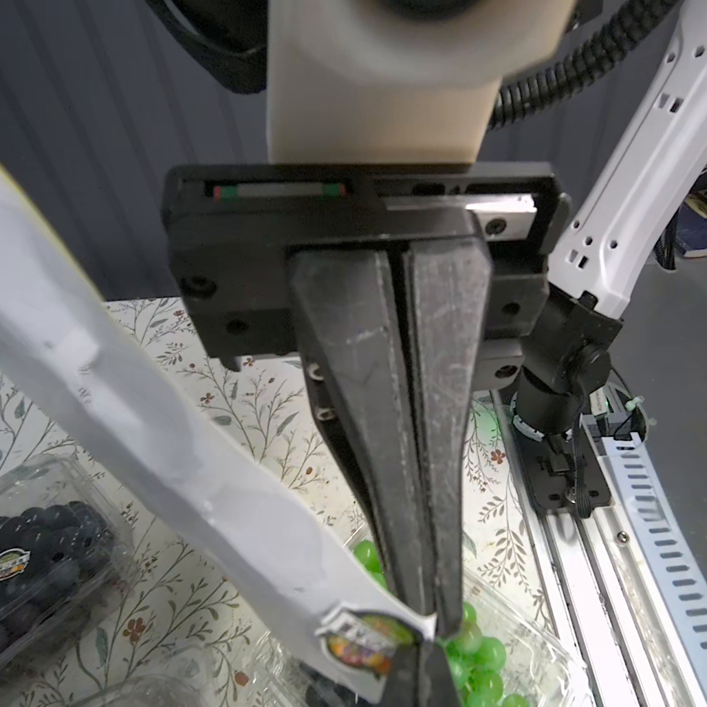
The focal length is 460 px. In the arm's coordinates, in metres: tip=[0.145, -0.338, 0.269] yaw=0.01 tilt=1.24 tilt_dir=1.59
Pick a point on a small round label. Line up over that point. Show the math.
Small round label: at (9, 562)
Spot straight below the gripper: (415, 666)
Error right in the picture: about -0.279 m
Error up in the picture: about 0.115 m
Picture right, in the arm's axes = (cos(yaw), sin(yaw)) = (cos(0.01), sin(0.01)) = (1.000, 0.010)
Picture up, in the arm's axes = (-sin(yaw), cos(yaw)) = (-0.010, 1.000)
Move = error right * picture right + error up * picture up = -0.279 * (1.000, 0.010) + 0.115 * (-0.010, 1.000) = (-0.280, 0.112) m
Goal = tip + move = (0.145, -0.338) + (-0.280, 0.112) = (-0.135, -0.226) m
Distance to move = sqrt((-0.280)^2 + 0.112^2) = 0.302 m
Lined up before the move (within 0.02 m)? 0.302 >= 0.02, so no
